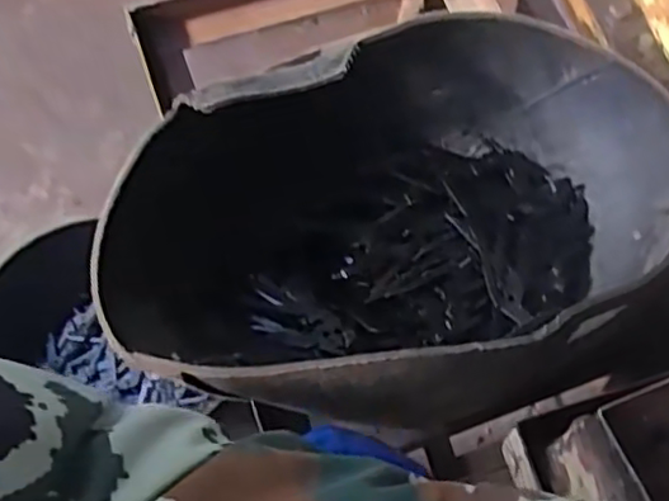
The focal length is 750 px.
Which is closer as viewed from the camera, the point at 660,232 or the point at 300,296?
the point at 660,232

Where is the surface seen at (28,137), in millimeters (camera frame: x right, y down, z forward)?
(-674, -249, 1816)

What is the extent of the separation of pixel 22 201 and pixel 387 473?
1528 mm

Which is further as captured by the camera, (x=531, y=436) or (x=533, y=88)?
(x=533, y=88)

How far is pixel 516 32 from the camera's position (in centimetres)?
62.0

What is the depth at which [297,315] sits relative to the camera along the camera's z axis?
2.203 feet

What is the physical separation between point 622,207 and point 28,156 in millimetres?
1486

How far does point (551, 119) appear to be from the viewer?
676 millimetres

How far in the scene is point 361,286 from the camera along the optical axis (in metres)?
0.68

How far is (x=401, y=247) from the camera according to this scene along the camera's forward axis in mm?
692

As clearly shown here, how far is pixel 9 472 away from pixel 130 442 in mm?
48

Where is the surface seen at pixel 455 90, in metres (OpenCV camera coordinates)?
(0.113, -0.147, 0.698)

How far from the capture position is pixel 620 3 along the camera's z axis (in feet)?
2.29

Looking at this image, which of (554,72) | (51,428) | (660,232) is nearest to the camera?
(51,428)

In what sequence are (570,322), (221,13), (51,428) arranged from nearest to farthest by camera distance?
(51,428), (570,322), (221,13)

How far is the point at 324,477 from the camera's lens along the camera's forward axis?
11.04 inches

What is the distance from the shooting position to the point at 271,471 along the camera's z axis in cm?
27.5

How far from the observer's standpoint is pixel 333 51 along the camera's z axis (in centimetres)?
60.8

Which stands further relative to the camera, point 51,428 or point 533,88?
point 533,88

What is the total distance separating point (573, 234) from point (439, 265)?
0.12m

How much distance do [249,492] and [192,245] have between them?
414 mm

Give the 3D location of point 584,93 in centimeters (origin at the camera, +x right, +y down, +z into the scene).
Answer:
(21.7, -13.6, 63.8)

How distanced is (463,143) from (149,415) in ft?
1.71
